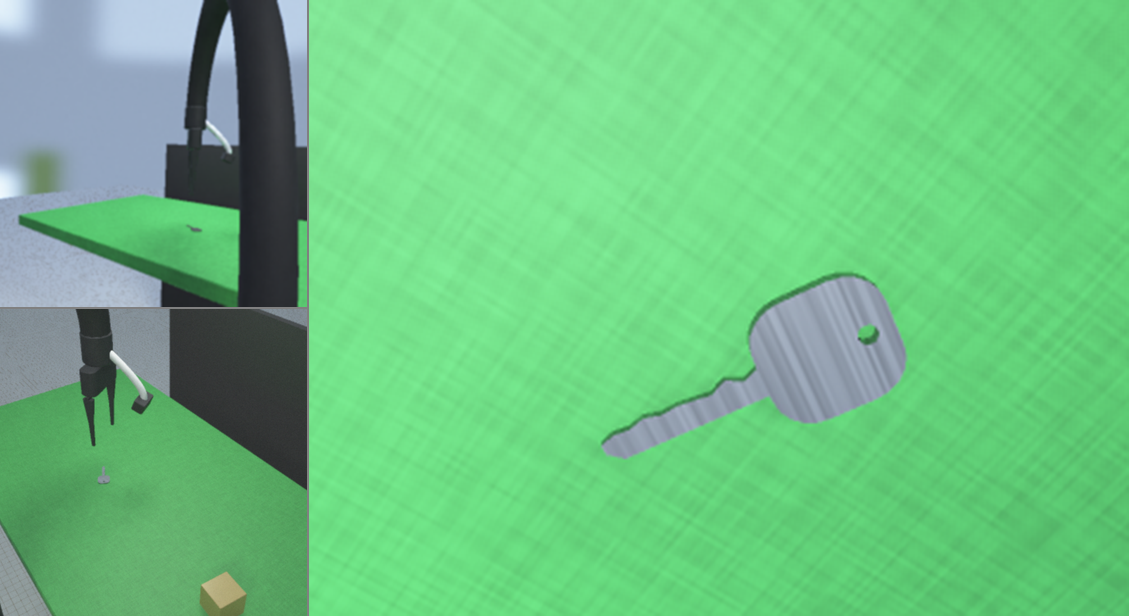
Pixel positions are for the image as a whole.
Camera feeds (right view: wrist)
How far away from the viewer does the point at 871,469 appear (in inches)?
8.11

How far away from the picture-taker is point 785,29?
0.173 m

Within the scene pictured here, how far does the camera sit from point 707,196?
0.182m

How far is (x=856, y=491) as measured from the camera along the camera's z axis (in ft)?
0.680

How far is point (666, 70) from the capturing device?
0.567 feet

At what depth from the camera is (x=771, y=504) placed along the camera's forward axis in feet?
0.677

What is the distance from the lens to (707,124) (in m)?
0.177

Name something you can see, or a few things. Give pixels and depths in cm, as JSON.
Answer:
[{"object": "key", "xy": [795, 363], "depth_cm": 19.2}]
